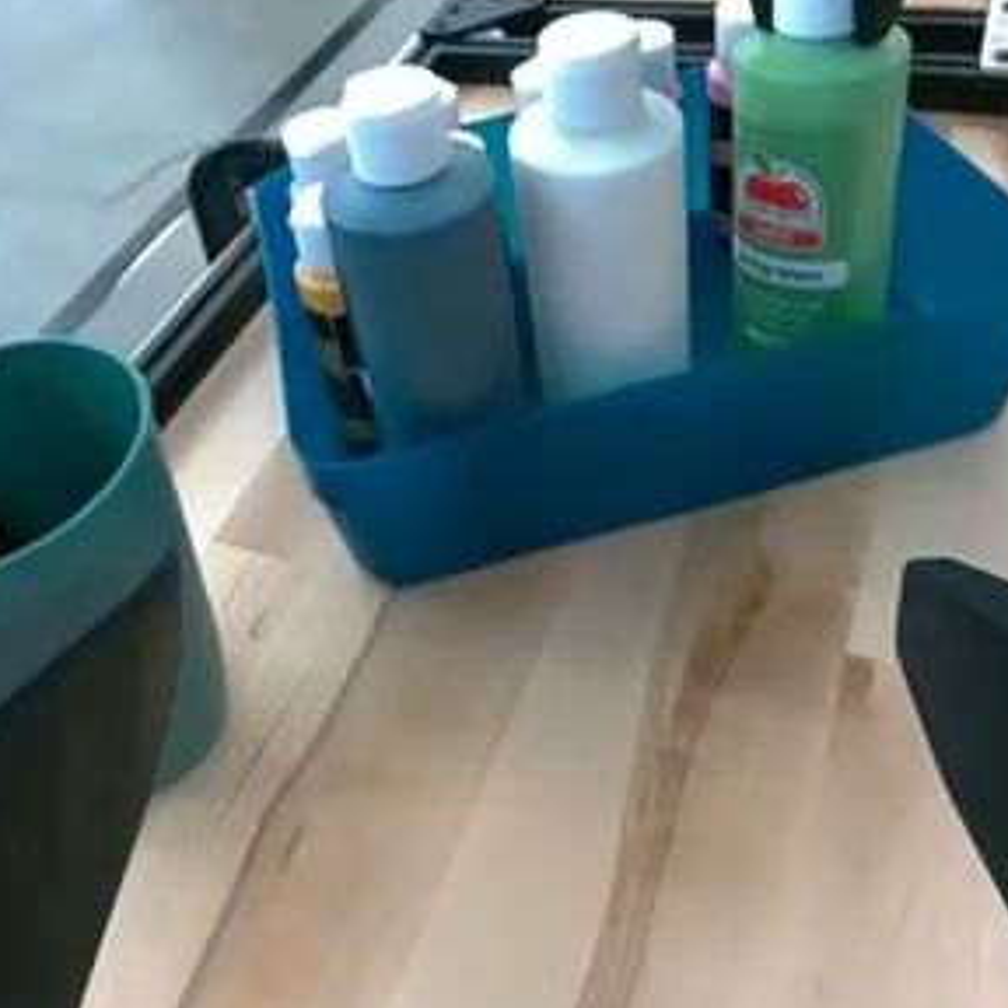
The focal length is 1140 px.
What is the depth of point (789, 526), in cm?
37.5
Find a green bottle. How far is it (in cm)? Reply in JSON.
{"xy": [817, 180], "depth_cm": 32.7}
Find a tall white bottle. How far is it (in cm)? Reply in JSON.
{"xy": [603, 218], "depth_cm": 31.2}
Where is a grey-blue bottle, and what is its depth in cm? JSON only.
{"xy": [414, 253], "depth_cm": 30.0}
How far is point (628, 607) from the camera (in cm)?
36.1
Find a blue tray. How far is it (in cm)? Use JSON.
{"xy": [957, 362], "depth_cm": 36.0}
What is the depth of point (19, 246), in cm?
221.6
